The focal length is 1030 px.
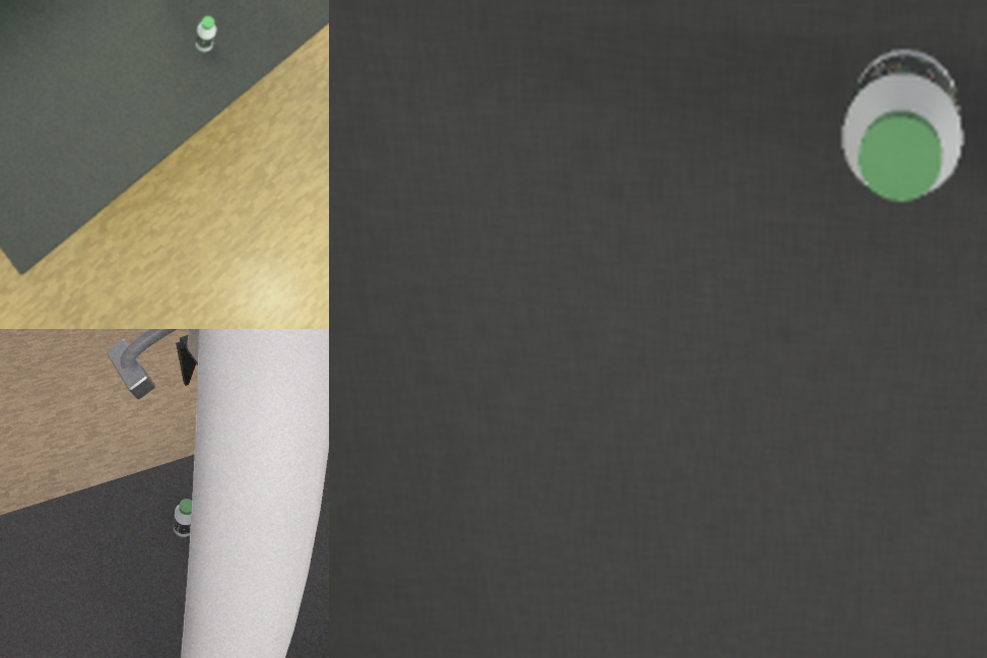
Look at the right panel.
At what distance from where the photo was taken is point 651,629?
0.608 metres

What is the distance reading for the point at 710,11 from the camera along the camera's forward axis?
1.531 feet

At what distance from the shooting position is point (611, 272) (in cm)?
52.6

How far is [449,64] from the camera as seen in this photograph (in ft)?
1.657

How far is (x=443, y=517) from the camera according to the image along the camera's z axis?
606 millimetres

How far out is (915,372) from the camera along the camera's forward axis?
1.666 ft

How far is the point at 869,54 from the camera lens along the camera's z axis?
456 millimetres
